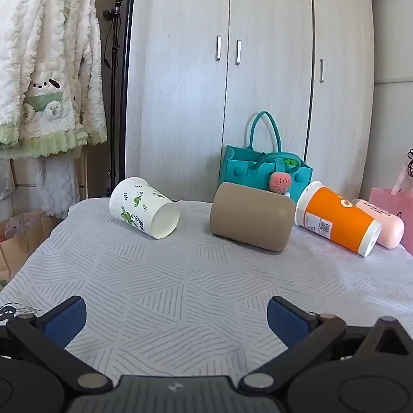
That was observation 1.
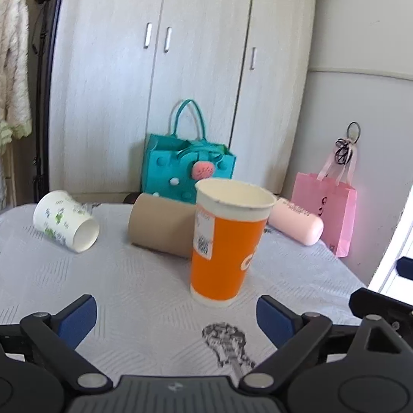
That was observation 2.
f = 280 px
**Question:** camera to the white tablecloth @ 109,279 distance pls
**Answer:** 34.5 centimetres.

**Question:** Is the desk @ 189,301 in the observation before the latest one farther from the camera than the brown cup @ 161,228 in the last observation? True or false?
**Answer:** False.

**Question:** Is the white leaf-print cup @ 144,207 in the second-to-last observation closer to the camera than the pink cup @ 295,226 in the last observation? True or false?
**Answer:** True.

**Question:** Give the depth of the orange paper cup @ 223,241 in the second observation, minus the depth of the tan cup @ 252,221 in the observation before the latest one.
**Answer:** -7.1 centimetres.

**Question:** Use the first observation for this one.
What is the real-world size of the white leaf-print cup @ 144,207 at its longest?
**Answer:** 10.1 centimetres.

